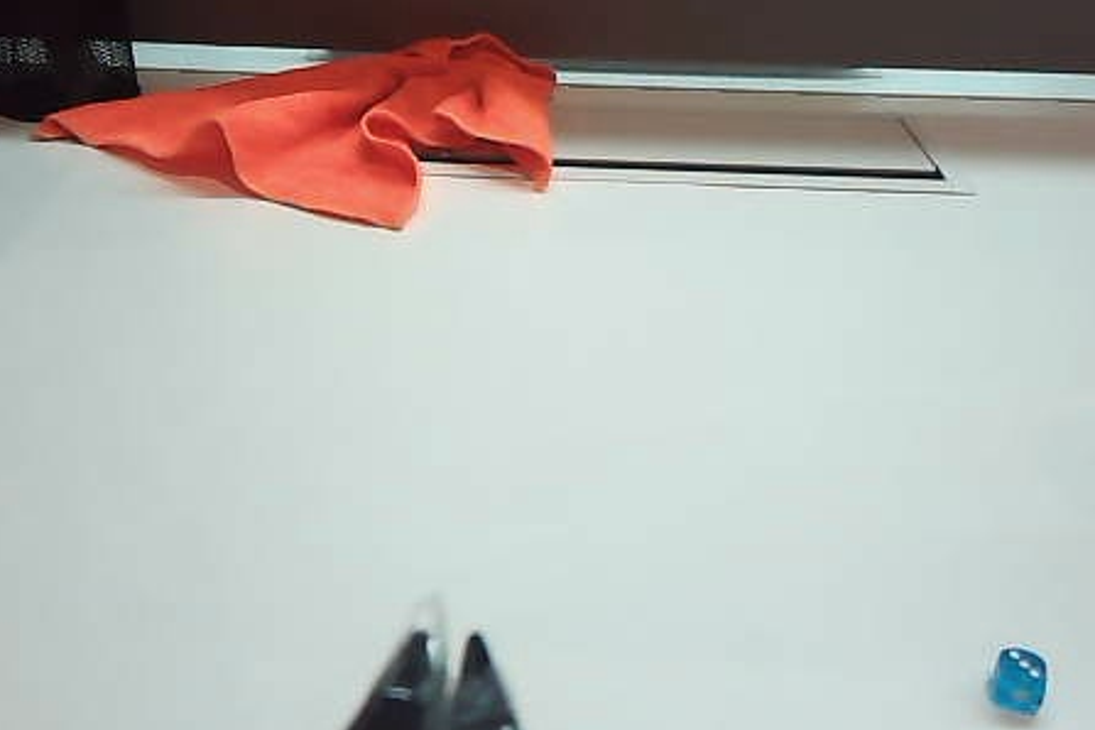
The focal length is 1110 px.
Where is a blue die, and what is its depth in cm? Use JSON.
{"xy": [1015, 684], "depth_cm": 29.0}
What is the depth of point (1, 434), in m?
0.387
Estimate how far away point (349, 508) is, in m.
0.357
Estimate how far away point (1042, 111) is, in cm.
71.2
